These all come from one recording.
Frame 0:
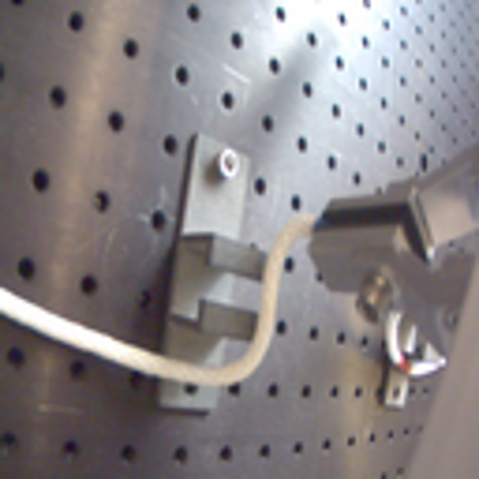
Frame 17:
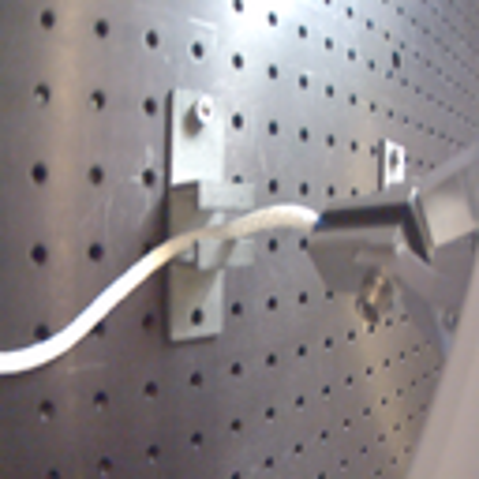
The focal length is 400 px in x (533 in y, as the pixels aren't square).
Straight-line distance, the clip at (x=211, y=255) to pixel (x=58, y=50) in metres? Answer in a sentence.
The distance from the clip at (x=211, y=255) to pixel (x=58, y=50) is 0.091m.
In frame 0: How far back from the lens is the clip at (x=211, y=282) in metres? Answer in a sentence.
The distance between the lens and the clip at (x=211, y=282) is 0.163m.
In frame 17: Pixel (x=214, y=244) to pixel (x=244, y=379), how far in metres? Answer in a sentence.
Measured point to point, pixel (x=214, y=244) and pixel (x=244, y=379) are 0.073m apart.
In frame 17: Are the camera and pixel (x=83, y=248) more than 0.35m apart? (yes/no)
No.
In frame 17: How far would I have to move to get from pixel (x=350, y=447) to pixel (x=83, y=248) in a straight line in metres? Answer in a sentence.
The 3D distance between pixel (x=350, y=447) and pixel (x=83, y=248) comes to 0.215m.
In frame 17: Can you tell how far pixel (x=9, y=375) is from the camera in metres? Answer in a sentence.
The distance between the camera and pixel (x=9, y=375) comes out to 0.134m.
